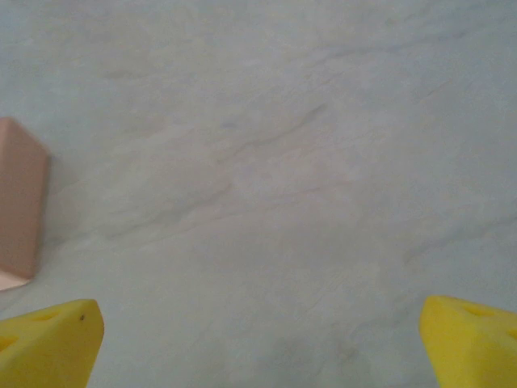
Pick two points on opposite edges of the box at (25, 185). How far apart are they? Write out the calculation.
Actual size ≈ 10.7 cm
Edge pixels: (25, 128), (25, 284)
Size in pixels = 284 − 128 = 156 px
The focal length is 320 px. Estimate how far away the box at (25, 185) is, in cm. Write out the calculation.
Depth = focal length × actual size / size in pixels = 320 × 10.7 / 156 = 21.9 cm
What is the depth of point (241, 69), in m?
0.270
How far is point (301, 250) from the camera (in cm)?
19.3
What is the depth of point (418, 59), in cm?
25.9
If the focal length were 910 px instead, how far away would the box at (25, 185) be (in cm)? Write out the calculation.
Depth = focal length × actual size / size in pixels = 910 × 10.7 / 156 = 62.4 cm
